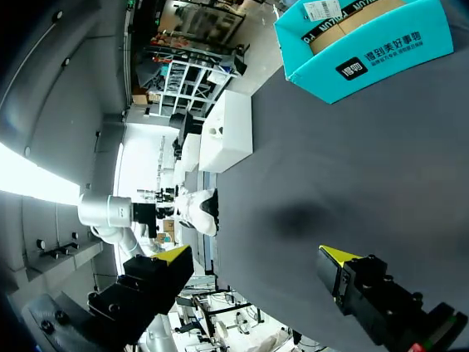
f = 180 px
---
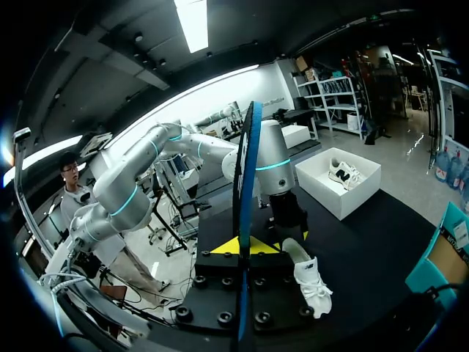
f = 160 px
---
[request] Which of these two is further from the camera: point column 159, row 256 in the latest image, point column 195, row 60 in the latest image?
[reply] point column 195, row 60 in the latest image
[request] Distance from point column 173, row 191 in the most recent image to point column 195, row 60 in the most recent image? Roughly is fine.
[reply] 3892 mm
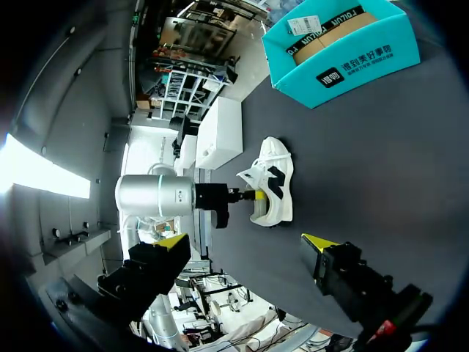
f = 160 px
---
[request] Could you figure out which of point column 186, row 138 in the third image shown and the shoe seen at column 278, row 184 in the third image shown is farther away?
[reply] point column 186, row 138 in the third image shown
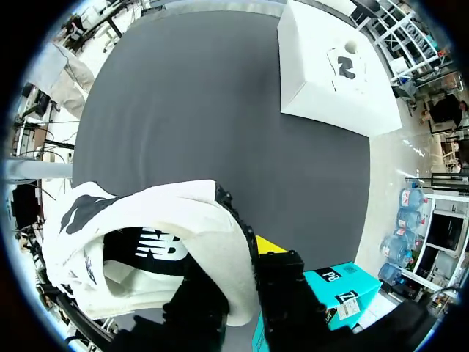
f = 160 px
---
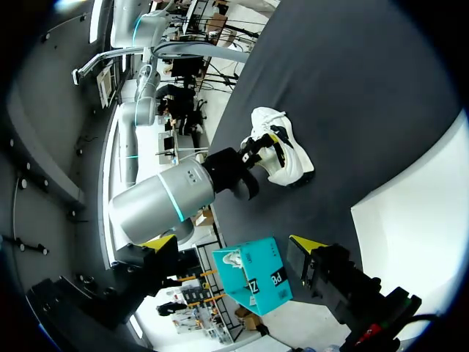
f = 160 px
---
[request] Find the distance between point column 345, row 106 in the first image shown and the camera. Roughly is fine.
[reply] 338 mm
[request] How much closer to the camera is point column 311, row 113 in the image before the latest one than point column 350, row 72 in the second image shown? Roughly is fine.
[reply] 1687 mm
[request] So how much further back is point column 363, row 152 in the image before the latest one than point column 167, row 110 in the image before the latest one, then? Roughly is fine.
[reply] 54 mm
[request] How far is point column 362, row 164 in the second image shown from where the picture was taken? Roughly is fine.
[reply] 615 mm
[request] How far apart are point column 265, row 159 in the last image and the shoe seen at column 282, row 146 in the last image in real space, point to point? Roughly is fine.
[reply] 60 mm
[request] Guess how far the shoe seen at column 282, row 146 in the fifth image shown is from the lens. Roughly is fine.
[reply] 378 mm
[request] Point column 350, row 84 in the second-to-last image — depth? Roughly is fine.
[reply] 287 mm
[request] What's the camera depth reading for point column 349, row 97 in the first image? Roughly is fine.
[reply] 326 mm
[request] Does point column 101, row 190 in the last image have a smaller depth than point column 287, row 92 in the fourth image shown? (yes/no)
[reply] no
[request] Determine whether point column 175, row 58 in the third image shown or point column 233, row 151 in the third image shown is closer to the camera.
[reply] point column 233, row 151 in the third image shown
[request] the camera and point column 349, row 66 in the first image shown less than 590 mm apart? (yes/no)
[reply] yes
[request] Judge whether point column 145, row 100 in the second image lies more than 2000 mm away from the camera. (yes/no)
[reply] yes
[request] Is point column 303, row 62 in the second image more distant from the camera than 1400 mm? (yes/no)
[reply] yes
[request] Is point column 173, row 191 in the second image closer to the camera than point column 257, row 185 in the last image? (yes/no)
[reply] no
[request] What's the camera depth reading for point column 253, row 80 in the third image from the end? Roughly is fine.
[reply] 2228 mm
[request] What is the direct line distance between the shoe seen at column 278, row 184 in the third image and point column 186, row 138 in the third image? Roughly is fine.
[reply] 1541 mm
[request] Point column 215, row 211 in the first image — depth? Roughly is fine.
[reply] 350 mm
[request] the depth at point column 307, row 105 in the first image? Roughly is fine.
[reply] 461 mm
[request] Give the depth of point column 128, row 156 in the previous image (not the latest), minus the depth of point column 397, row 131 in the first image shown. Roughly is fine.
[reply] 73 mm
